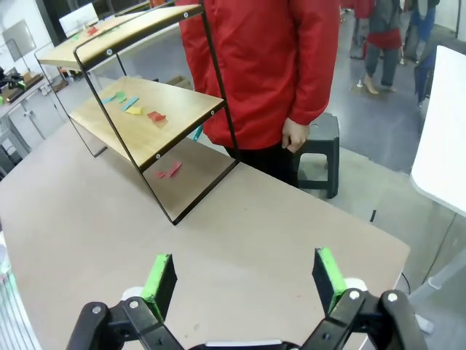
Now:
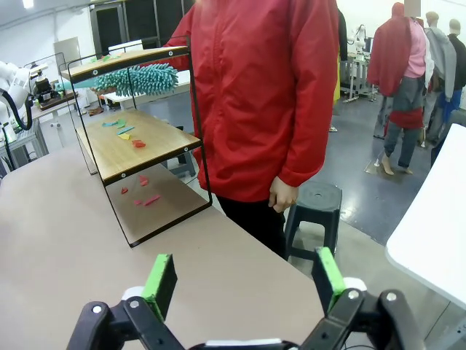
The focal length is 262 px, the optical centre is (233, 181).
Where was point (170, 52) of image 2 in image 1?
[185, 13]
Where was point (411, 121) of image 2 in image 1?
[390, 41]
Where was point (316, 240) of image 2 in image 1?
[317, 168]
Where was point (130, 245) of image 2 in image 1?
[173, 222]
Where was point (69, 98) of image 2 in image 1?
[34, 82]
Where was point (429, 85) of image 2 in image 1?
[405, 6]
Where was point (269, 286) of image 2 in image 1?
[325, 232]
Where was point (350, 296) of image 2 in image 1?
on the gripper
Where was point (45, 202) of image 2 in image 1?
[56, 201]
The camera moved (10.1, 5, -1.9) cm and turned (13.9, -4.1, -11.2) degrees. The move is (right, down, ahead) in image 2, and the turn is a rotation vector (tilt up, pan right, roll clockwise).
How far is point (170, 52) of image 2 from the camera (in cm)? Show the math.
Match in image 1: (185, 13)
Lens distortion: too large to triangulate
Depth by eye ≈ 39.2 cm
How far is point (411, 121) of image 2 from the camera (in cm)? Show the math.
Match in image 1: (390, 41)
Lens distortion: too large to triangulate
Depth by eye ≈ 180.4 cm
